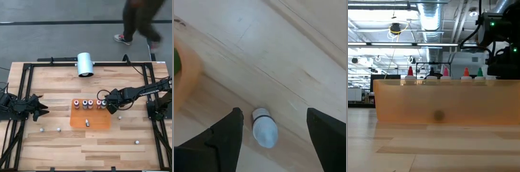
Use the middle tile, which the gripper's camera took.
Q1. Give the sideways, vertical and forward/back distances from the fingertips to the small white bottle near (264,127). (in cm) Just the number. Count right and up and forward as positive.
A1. (-1, -1, 0)

